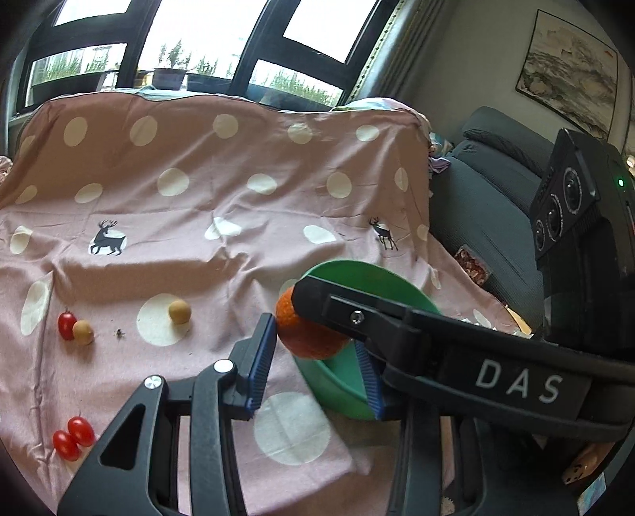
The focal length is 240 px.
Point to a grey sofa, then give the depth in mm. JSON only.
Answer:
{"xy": [488, 190], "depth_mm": 700}

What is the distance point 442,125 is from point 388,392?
140.7 centimetres

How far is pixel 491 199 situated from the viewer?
0.680 metres

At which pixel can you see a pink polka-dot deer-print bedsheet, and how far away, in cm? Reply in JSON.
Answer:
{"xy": [222, 206], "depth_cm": 41.9}

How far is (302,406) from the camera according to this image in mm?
188

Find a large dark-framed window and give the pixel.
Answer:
(190, 52)

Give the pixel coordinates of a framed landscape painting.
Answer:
[572,67]

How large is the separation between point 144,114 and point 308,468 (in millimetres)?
651

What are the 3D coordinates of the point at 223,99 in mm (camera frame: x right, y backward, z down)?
(-232, -469, -394)

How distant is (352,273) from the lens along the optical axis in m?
0.319

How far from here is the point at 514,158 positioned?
27.29 inches

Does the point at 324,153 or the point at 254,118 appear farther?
the point at 324,153

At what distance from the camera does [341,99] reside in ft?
4.153

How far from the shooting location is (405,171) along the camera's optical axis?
0.632 meters

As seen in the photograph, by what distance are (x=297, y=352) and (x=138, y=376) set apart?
0.604 feet

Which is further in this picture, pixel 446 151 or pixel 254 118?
pixel 446 151

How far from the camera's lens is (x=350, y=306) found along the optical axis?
8.3 cm

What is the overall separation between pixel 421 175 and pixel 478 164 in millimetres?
374

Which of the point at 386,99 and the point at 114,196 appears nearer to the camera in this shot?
the point at 114,196

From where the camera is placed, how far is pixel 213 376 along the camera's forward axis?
0.225 feet

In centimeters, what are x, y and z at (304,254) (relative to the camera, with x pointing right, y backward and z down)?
(-2.3, -38.9, -0.9)
